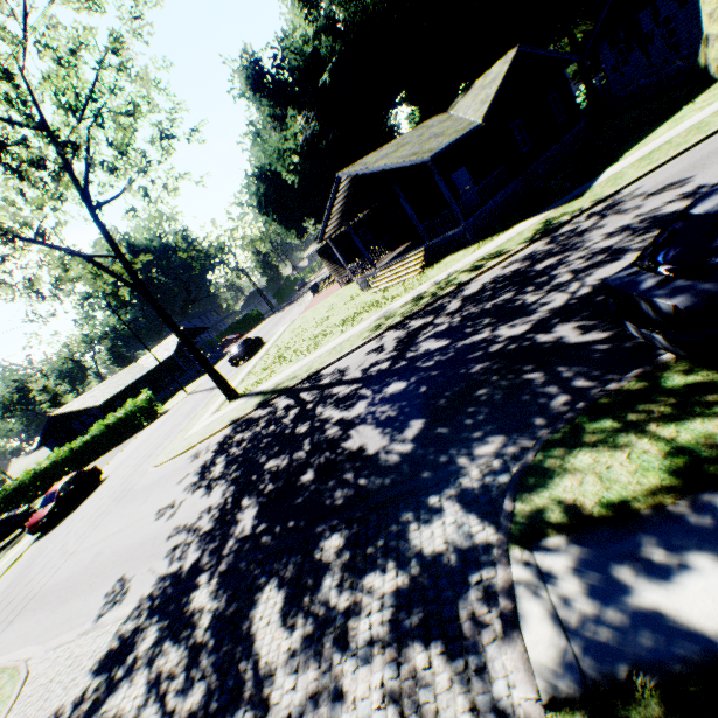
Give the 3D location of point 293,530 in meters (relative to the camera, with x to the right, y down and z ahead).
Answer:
(-1.22, 3.19, 6.97)

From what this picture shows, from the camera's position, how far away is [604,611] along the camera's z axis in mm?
3191

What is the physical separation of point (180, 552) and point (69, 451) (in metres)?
44.3

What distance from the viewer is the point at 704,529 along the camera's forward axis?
3250 millimetres

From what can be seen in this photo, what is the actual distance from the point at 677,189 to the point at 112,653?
53.6 feet

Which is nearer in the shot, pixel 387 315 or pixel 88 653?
pixel 88 653

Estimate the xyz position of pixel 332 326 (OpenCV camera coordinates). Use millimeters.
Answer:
(-1608, -1957, 22192)

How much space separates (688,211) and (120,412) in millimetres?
45492

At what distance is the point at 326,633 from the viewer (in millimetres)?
4639

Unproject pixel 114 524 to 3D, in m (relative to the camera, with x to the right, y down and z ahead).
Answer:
(-9.47, 6.42, 14.43)

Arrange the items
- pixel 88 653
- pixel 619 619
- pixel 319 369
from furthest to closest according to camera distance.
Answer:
1. pixel 319 369
2. pixel 88 653
3. pixel 619 619

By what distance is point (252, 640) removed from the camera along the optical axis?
524cm

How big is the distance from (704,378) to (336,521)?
5496 millimetres

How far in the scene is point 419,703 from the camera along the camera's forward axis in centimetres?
348

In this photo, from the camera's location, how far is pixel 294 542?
6639mm

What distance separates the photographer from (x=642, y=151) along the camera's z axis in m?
14.0

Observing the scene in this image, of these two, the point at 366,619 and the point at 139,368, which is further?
the point at 139,368

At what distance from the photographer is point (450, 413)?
7148mm

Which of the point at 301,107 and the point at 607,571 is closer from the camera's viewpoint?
the point at 607,571

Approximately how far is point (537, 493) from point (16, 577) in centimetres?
2295

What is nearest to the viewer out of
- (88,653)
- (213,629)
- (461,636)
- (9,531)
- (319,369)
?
(461,636)

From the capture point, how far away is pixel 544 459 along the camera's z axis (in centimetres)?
485

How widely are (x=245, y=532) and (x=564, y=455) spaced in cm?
644
